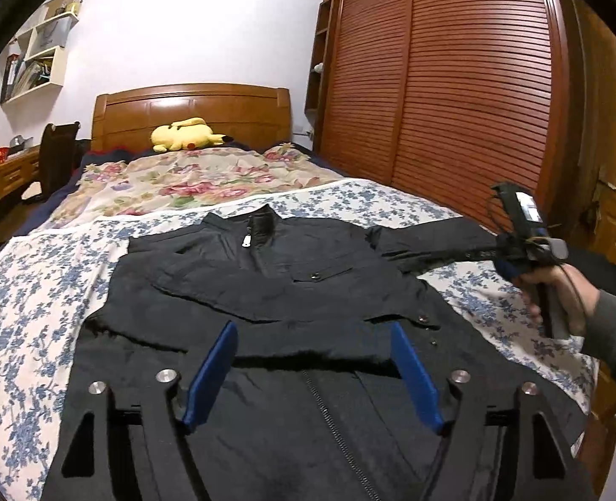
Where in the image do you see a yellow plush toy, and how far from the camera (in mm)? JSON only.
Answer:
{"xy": [185, 134], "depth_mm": 1298}

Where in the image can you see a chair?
(58, 156)

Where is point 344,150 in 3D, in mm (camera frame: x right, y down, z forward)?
(196, -544, 1355)

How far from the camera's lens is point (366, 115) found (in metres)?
1.147

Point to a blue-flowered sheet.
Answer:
(37, 296)

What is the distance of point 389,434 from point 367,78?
1390mm

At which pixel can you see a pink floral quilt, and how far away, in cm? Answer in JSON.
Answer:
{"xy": [193, 181], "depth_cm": 94.8}

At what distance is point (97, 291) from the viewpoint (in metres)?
0.306

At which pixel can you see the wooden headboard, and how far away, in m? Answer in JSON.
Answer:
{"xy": [193, 109], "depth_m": 1.412}

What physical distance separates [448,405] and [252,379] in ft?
0.660

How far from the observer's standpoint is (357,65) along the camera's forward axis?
3.725ft

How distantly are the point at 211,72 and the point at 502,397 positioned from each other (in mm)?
2001

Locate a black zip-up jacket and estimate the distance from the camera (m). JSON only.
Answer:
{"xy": [278, 279], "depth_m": 0.397}

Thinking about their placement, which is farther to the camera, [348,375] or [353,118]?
[353,118]

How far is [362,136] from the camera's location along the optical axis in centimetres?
120.0

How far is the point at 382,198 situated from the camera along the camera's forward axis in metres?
0.741

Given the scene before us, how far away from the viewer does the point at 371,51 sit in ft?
3.358

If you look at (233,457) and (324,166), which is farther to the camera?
(324,166)

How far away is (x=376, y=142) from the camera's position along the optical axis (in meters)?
1.113

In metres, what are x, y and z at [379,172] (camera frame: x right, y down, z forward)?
(0.320, -0.356, 1.129)

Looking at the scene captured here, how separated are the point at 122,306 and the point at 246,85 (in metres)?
1.756

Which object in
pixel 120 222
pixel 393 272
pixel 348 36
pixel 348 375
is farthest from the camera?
pixel 348 36

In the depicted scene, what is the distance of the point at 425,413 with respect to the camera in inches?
2.70
